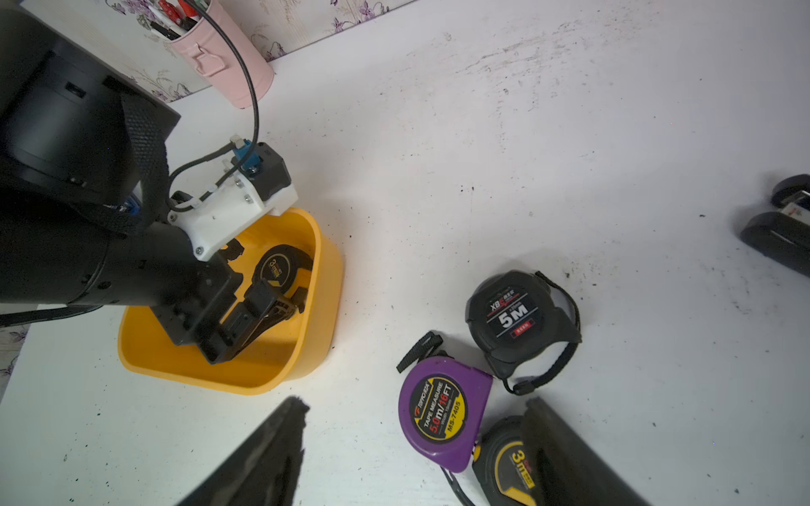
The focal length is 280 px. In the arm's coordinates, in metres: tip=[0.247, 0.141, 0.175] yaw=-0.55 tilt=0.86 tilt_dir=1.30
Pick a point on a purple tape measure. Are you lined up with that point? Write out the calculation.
Purple tape measure: pixel (442, 412)
Where the gripper would land if it went straight down: (463, 386)
Gap right in the picture ≈ -0.016 m
Gap up in the picture ≈ -0.017 m
Picture right, in the arm's axes = (cos(yaw), sin(yaw)) = (cos(-0.55), sin(-0.55)) = (0.853, -0.523)
Picture up, in the arm's axes = (-sin(yaw), cos(yaw)) = (0.523, 0.853)
Move = gap right × picture right + gap up × picture up = -0.016 × (0.853, -0.523) + (-0.017) × (0.523, 0.853) = (-0.023, -0.006) m
New position = tip + move = (0.247, 0.141) + (-0.023, -0.006) = (0.224, 0.135) m
Distance to move = √((-0.023)² + (-0.006)²) = 0.024 m
Lined up (within 0.02 m)? 0.024 ≥ 0.02, so no
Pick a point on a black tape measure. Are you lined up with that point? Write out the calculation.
Black tape measure: pixel (517, 320)
Where the gripper would land if it went straight down: (463, 386)
Gap right in the picture ≈ 0.044 m
Gap up in the picture ≈ 0.045 m
Picture right, in the arm's axes = (cos(yaw), sin(yaw)) = (cos(-0.55), sin(-0.55)) = (0.853, -0.523)
Picture up, in the arm's axes = (-sin(yaw), cos(yaw)) = (0.523, 0.853)
Move = gap right × picture right + gap up × picture up = 0.044 × (0.853, -0.523) + 0.045 × (0.523, 0.853) = (0.061, 0.015) m
New position = tip + move = (0.247, 0.141) + (0.061, 0.015) = (0.308, 0.156) m
Distance to move = √(0.061² + 0.015²) = 0.063 m
Lined up (within 0.02 m)? 0.063 ≥ 0.02, so no
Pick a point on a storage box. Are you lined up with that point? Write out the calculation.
Storage box: pixel (325, 307)
Where the gripper would land if it went straight down: (463, 386)
Gap right in the picture ≈ -0.127 m
Gap up in the picture ≈ 0.063 m
Picture right, in the arm's axes = (cos(yaw), sin(yaw)) = (cos(-0.55), sin(-0.55)) = (0.853, -0.523)
Picture up, in the arm's axes = (-sin(yaw), cos(yaw)) = (0.523, 0.853)
Move = gap right × picture right + gap up × picture up = -0.127 × (0.853, -0.523) + 0.063 × (0.523, 0.853) = (-0.075, 0.120) m
New position = tip + move = (0.247, 0.141) + (-0.075, 0.120) = (0.172, 0.261) m
Distance to move = √((-0.075)² + 0.120²) = 0.142 m
Lined up (within 0.02 m)? 0.142 ≥ 0.02, so no
